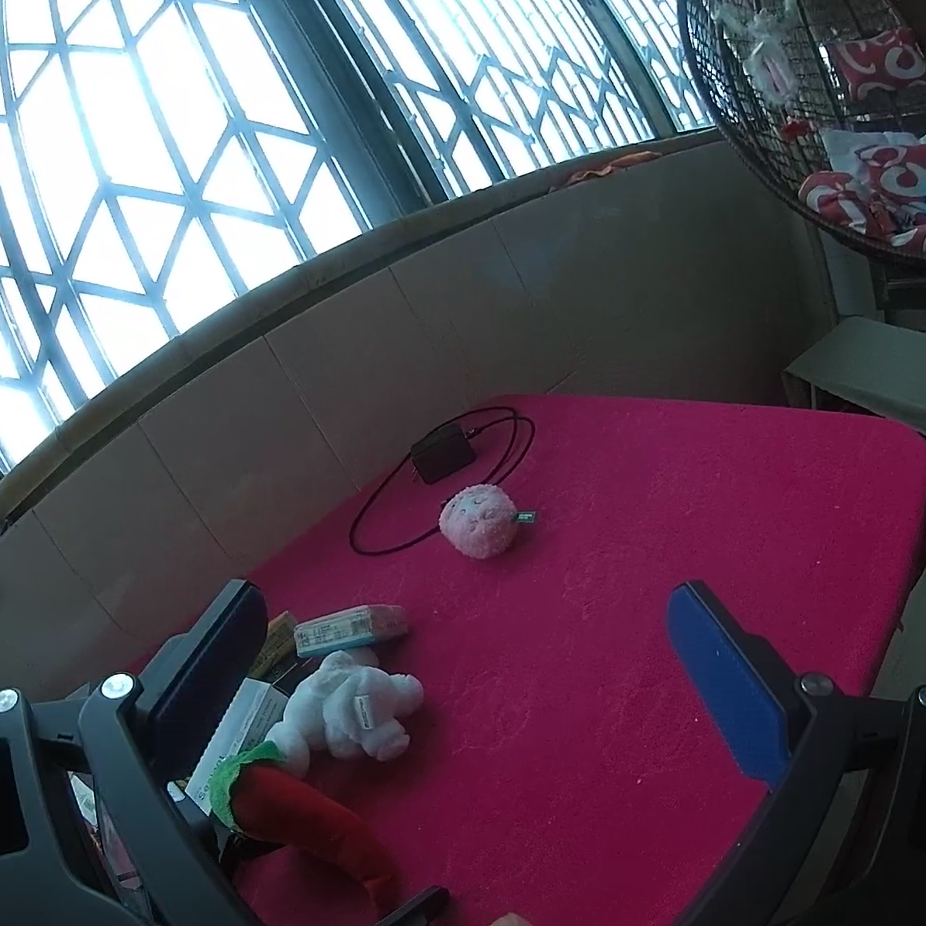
Prompt: To grasp the small pink plush, what opening width is needed?
(A) 2.3 in (B) 8.2 in (C) 1.3 in (D) 4.4 in
Response: A

Prompt: Please report the distance between the lens and the white plush toy at (x=346, y=706).
(A) 20.6 in (B) 9.5 in
Response: B

Prompt: Find the distance between the small pink plush at (x=479, y=518) and the white plush toy at (x=346, y=706).
(A) 7.1 in (B) 3.4 in
Response: A

